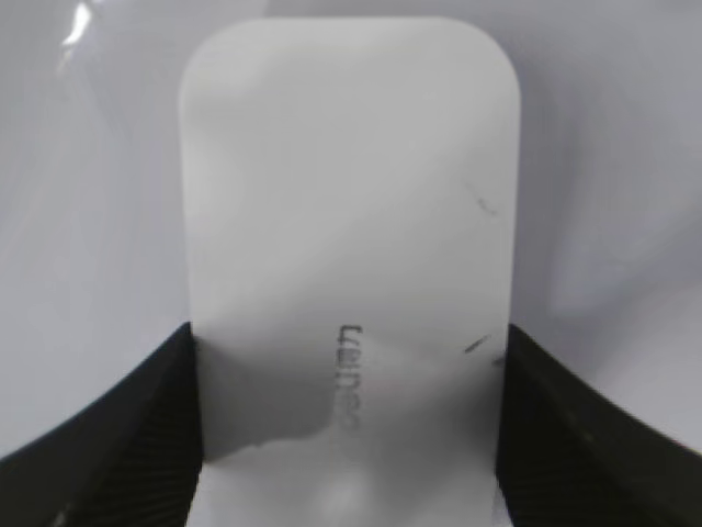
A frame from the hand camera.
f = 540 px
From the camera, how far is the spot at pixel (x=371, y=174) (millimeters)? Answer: 98 millimeters
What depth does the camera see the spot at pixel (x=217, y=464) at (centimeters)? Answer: 11.0 centimeters
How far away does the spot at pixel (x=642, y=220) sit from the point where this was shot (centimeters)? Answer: 12.5 centimeters
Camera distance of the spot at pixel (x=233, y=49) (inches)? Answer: 3.7 inches
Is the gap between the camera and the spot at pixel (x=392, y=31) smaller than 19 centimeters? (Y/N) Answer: Y
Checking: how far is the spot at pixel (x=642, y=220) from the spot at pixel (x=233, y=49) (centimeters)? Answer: 9.7 centimeters
